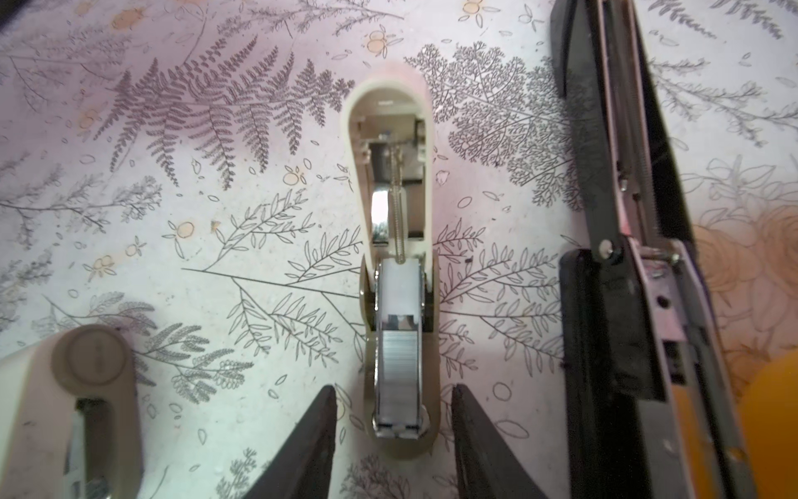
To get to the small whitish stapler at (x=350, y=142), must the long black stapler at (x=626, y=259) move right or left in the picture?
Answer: left
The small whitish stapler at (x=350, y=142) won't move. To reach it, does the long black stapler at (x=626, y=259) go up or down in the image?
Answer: up
